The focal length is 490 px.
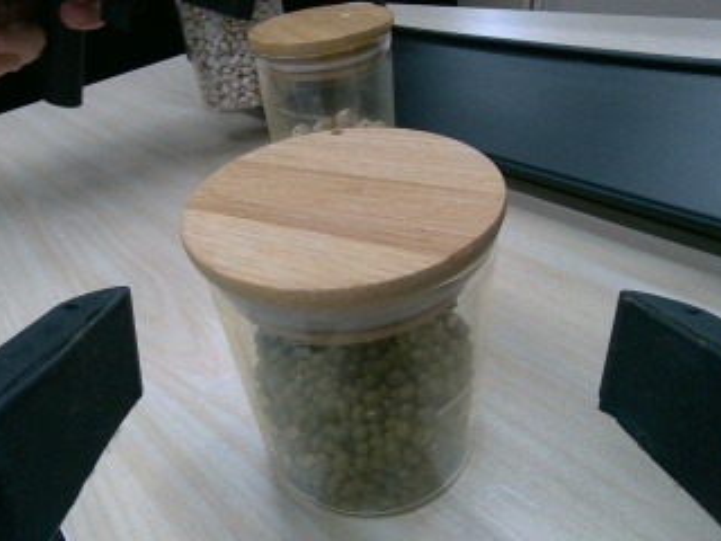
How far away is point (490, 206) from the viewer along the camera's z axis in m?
0.123

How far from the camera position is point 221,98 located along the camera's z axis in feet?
1.173

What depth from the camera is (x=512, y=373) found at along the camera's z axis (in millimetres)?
207

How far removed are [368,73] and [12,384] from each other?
0.769ft

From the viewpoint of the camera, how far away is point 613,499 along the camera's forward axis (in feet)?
0.539

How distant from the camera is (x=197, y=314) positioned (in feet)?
0.817

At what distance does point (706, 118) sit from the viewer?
32.8 cm

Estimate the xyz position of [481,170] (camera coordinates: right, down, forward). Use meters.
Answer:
(0.033, -0.027, 0.137)

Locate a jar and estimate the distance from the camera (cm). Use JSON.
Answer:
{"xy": [323, 68], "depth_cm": 24.5}

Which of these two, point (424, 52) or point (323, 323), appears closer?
point (323, 323)

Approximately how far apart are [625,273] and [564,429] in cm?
10.0

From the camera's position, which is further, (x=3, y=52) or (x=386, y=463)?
(x=3, y=52)

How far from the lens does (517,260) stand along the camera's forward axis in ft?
0.863

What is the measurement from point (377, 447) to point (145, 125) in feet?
1.415

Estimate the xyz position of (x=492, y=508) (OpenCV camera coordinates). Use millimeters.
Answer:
(43, 78, 164)

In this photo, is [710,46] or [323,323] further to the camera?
[710,46]

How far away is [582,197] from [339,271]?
0.229m

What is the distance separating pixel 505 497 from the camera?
0.547 ft
